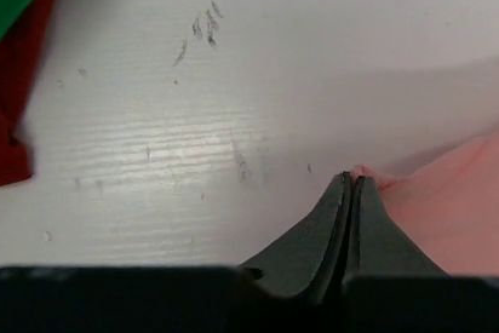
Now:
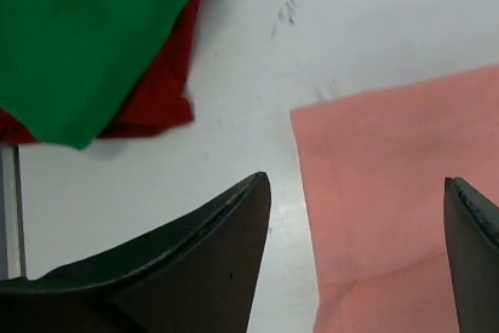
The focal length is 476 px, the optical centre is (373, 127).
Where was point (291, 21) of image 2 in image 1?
[211, 40]
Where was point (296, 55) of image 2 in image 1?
[212, 94]
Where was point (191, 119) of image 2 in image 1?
[29, 175]
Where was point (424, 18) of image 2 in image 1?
[398, 72]
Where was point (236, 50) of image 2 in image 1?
[118, 71]
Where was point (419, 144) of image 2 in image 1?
hidden
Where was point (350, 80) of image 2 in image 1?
[288, 144]
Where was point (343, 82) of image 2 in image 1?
[278, 147]
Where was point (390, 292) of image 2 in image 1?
out of view
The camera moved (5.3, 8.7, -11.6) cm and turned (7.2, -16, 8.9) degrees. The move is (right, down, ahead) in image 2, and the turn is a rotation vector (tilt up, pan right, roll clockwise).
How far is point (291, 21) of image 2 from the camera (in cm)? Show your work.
Match in image 1: (211, 40)
Lens distortion: small
With the camera's turn undone = (211, 40) rotated by (-7.2, 16, -8.9) degrees = (344, 118)
Parallax in y = 118 - 21 = 97 px
Pixels from centre = 118 - 127 = -9 px
Depth = (focal length · move down - pixels from centre · move ahead) / parallax = (476 · 8.7 - (-9) · (-11.6)) / 97 = (4141.2 - 104.4) / 97 = 4036.8 / 97 = 41.6 cm
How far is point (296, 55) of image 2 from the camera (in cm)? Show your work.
Match in image 1: (212, 94)
Lens distortion: small
With the camera's turn undone = (212, 94) rotated by (-7.2, 16, -8.9) degrees = (352, 168)
Parallax in y = 168 - 55 = 113 px
Pixels from centre = 168 - 127 = 41 px
Depth = (focal length · move down - pixels from centre · move ahead) / parallax = (476 · 8.7 - 41 · (-11.6)) / 113 = (4141.2 - (-475.6)) / 113 = 4616.8 / 113 = 40.9 cm
